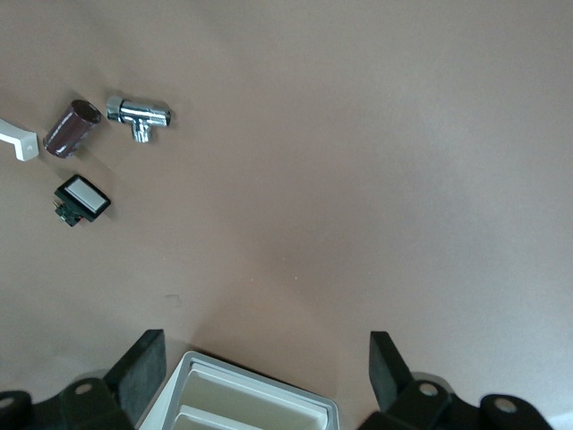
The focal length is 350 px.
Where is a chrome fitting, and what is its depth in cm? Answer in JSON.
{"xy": [139, 115], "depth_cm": 33.9}
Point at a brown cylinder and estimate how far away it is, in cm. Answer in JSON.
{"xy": [72, 128], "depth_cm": 34.5}
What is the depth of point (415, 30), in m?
0.302
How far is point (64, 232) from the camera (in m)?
0.448
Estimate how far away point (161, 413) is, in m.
0.494
